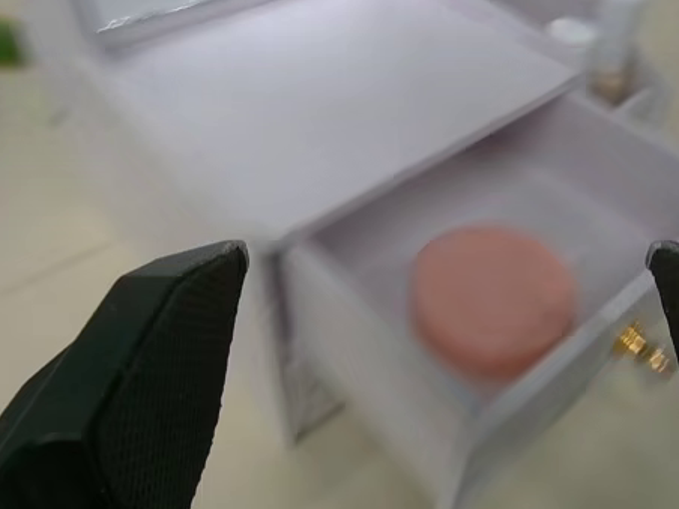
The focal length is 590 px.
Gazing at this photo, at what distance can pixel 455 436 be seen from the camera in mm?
151

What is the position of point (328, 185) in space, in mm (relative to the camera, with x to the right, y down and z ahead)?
(-4, -24, 206)

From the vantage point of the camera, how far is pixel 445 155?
0.22m

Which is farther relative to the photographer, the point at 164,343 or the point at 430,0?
the point at 430,0

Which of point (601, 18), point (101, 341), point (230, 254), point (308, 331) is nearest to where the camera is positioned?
point (101, 341)

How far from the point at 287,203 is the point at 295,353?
0.06m

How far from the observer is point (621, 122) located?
8.77 inches

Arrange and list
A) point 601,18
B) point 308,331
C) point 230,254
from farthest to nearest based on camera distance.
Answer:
point 601,18 → point 308,331 → point 230,254

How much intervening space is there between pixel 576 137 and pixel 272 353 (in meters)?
0.15

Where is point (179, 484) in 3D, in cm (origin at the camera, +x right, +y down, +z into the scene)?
(-1.9, 2.8, 7.6)

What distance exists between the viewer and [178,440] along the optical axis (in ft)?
0.25

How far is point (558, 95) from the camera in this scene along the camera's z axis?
241 mm

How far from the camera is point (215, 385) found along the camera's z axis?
8.9 cm

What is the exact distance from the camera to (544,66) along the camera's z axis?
10.01 inches

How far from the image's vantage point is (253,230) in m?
0.19

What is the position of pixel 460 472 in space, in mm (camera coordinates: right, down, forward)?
(32, 57, 158)

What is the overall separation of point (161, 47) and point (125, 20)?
0.02 meters

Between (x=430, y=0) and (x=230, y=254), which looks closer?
(x=230, y=254)

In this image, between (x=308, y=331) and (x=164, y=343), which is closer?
(x=164, y=343)

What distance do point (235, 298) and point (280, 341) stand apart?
11.7cm

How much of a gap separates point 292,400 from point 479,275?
96 millimetres

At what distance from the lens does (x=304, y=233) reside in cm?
19.2

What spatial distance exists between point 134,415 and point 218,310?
27 millimetres
